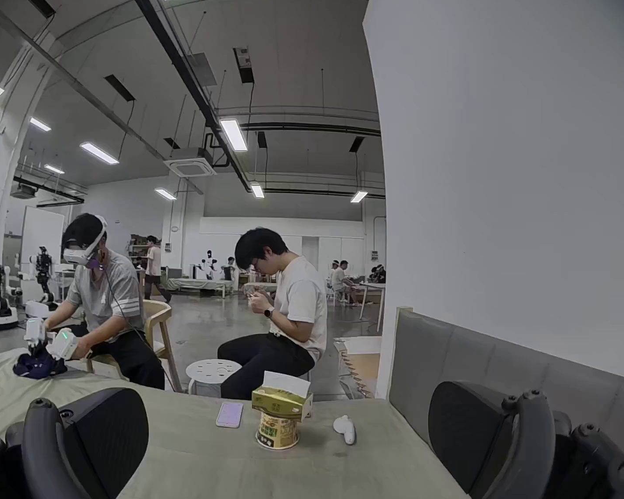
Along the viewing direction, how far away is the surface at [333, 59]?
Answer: About 4.36 m.
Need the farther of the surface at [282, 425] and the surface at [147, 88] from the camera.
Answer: The more distant is the surface at [147, 88].
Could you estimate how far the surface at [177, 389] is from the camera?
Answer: It's 1.38 m away.
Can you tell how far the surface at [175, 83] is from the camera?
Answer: Around 4.54 m.
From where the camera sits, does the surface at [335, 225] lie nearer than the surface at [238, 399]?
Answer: No
